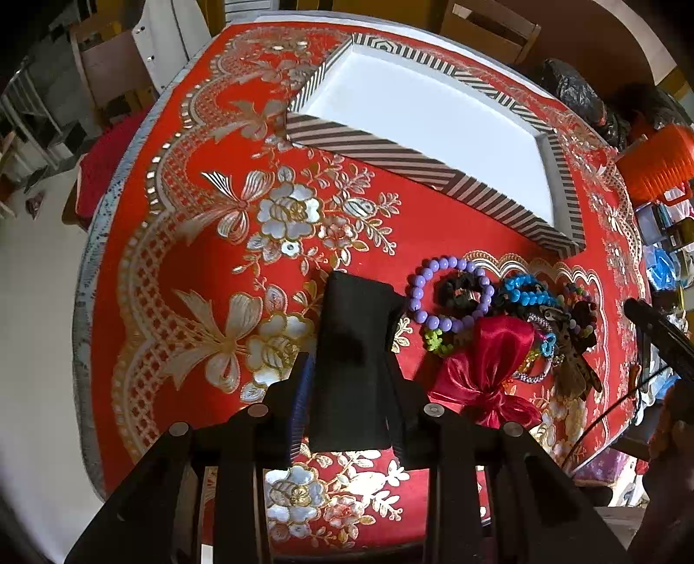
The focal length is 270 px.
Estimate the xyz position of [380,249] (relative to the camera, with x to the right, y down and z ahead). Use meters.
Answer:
(0.024, -0.031, 0.195)

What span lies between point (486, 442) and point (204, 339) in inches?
6.60

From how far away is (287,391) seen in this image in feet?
0.293

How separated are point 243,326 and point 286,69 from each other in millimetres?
301

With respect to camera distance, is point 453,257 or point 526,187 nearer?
point 453,257

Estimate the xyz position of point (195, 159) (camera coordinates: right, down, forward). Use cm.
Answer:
(-13.4, -11.7, 18.7)

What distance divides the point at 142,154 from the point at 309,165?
176mm

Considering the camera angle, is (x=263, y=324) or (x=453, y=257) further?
(x=453, y=257)

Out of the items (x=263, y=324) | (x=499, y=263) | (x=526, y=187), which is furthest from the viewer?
(x=526, y=187)

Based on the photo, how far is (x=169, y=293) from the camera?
0.160 m

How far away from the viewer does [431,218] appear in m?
0.211

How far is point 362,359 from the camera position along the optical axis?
0.506 feet

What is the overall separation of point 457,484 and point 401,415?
33 mm

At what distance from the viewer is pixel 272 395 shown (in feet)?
0.287

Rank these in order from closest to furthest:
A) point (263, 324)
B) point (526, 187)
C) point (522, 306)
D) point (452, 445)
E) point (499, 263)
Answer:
1. point (452, 445)
2. point (263, 324)
3. point (522, 306)
4. point (499, 263)
5. point (526, 187)

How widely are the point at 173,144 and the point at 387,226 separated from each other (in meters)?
0.217

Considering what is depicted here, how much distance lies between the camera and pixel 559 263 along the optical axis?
236 mm

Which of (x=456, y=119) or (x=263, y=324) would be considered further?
(x=456, y=119)

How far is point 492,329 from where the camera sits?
0.151m

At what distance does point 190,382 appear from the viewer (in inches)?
5.89

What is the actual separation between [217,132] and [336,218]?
0.484 feet

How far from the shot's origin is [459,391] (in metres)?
0.162

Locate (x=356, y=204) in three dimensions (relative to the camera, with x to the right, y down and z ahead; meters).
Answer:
(0.007, -0.067, 0.201)
